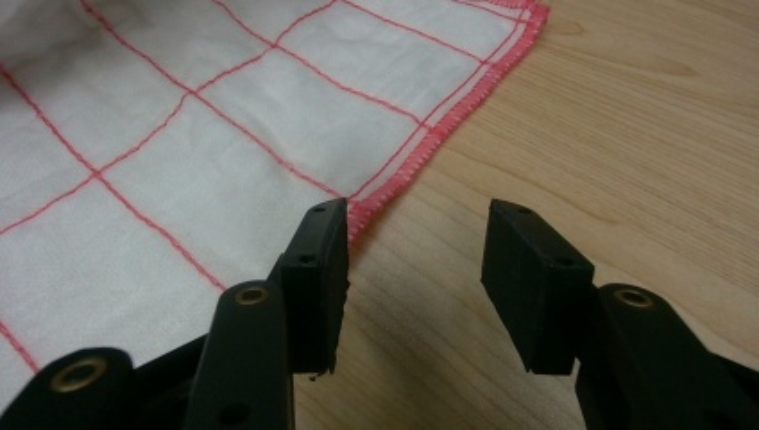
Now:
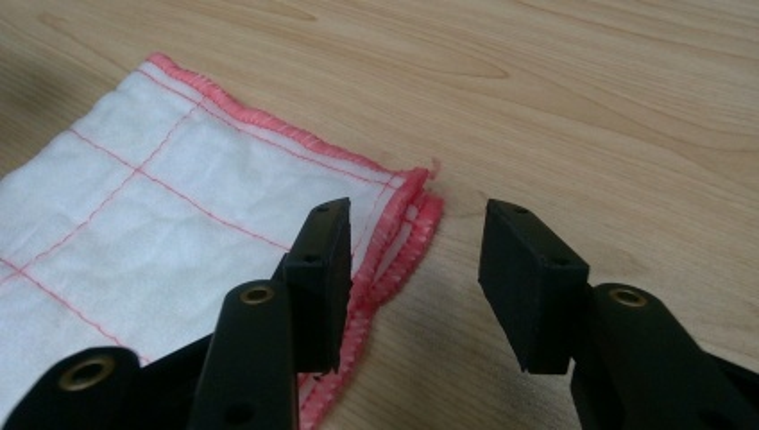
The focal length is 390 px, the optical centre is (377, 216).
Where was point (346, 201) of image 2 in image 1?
on the gripper
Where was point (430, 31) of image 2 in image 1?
out of view
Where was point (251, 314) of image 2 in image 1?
on the gripper
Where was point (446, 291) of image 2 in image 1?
[547, 68]
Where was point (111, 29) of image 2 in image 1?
out of view
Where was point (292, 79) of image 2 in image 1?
out of view
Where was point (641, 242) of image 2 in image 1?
[690, 59]
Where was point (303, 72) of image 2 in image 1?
out of view
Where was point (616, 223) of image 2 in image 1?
[672, 47]
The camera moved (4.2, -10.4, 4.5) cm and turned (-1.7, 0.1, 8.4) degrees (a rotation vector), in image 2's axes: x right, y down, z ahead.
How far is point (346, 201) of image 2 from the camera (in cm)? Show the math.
Same point in image 1: it moves with the camera, so can't triangulate
Depth by eye ≈ 10.1 cm
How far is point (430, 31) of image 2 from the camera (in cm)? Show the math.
Same point in image 1: out of view, so can't triangulate
Depth by eye ≈ 18.0 cm
